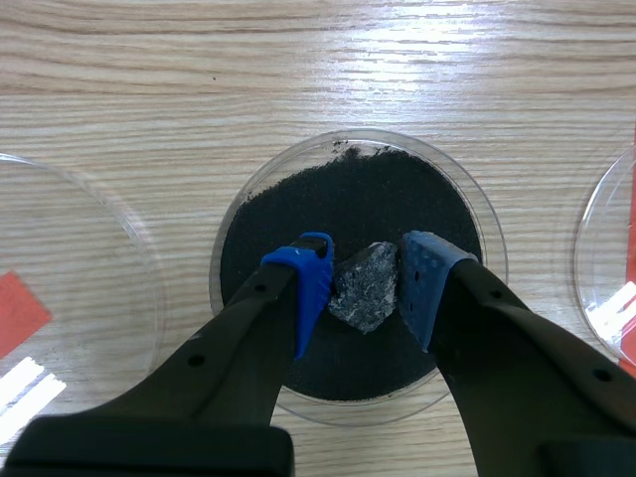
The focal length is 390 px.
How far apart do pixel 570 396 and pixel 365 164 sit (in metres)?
0.09

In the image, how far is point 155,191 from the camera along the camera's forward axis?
12.8 cm

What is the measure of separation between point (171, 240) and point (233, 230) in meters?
0.02

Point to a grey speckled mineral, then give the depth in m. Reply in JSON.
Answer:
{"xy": [364, 285], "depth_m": 0.140}

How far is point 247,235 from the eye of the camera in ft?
0.43

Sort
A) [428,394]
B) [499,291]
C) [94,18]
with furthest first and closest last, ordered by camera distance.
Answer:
[428,394] > [94,18] > [499,291]

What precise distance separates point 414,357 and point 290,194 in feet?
0.24

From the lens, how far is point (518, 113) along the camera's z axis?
13.9cm

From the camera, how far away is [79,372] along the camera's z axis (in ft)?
0.43

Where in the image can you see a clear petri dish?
(482, 217)

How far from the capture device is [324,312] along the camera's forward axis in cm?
13.4

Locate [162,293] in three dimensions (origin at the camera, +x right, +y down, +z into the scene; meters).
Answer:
(-0.053, 0.016, 0.131)

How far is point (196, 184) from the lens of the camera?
5.08 inches

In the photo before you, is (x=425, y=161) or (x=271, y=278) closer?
(x=271, y=278)

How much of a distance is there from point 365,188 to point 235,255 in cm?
5.0

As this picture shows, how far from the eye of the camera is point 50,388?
0.13m

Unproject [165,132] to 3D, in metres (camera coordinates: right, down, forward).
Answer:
(-0.051, -0.037, 0.127)

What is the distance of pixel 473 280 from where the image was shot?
0.10 metres

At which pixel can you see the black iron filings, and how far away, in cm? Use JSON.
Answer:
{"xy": [358, 209], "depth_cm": 13.4}

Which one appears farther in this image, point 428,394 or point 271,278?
point 428,394
